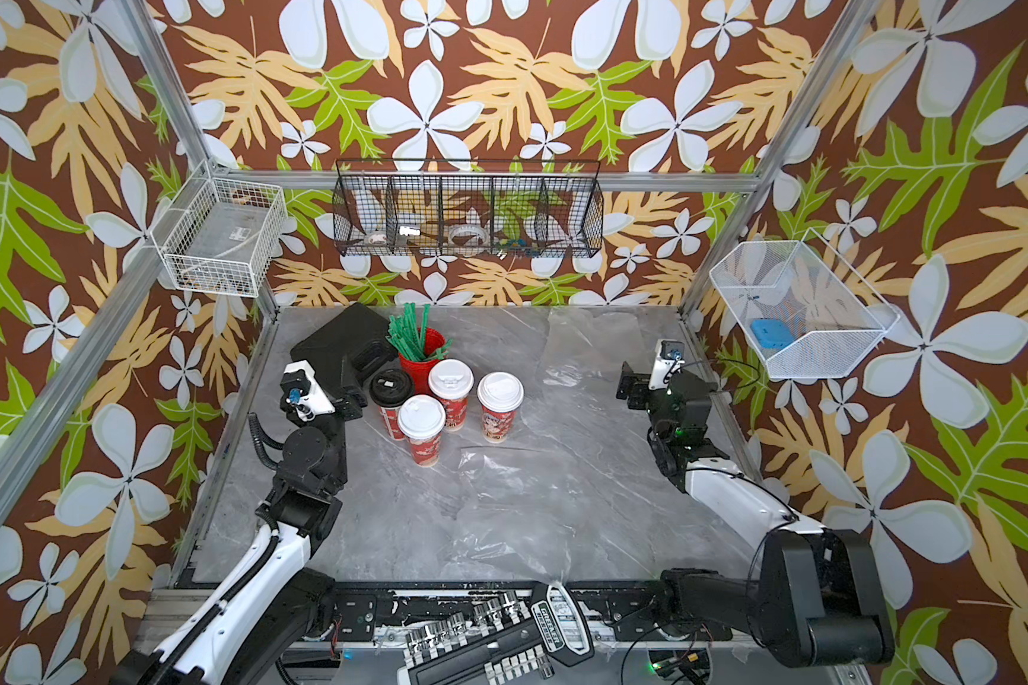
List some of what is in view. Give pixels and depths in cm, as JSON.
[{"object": "red straw holder cup", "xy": [433, 338], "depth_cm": 98.8}, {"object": "socket wrench set tray", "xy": [503, 640], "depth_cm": 72.7}, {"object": "black lid red cup", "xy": [389, 387], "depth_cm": 84.9}, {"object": "black wire basket", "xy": [501, 206], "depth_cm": 97.7}, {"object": "green wrapped straws bundle", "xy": [410, 338], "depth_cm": 97.0}]
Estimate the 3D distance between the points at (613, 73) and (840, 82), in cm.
39.8
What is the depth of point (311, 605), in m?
0.637
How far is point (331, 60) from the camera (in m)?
0.783
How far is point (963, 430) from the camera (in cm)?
56.6
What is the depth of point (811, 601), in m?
0.419
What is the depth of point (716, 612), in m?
0.573
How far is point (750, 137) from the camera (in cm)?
90.0
